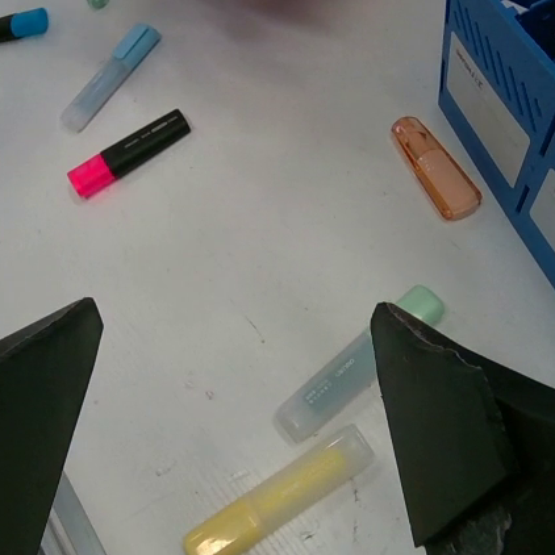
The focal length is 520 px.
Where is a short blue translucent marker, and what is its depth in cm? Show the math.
Pixel: (141, 38)
Edge pixels: (66, 126), (151, 28)
Size in pixels = sqrt((151 - 66)^2 + (126 - 28)^2) = 130 px
Physical size ≈ 11.7 cm
Depth = focal length * physical size / size in pixels = 520 * 11.7 / 130 = 46.8 cm
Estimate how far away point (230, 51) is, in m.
0.443
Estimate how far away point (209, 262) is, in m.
0.368
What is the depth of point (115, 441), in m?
0.335
